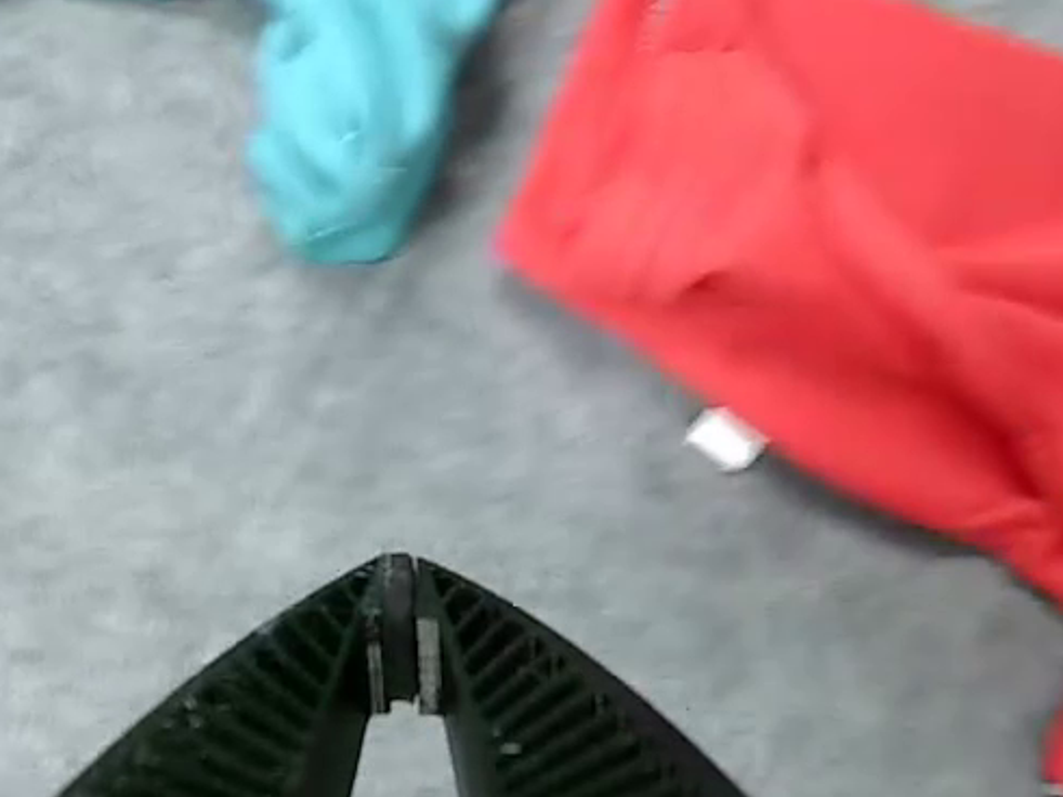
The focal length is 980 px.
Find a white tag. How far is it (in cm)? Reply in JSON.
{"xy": [722, 440], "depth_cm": 24.6}
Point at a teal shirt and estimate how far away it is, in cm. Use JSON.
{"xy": [360, 89], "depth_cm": 20.1}
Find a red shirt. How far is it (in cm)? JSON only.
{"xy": [869, 239], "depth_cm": 22.4}
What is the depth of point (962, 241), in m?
0.234
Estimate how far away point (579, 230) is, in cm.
23.3
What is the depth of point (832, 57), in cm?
23.6
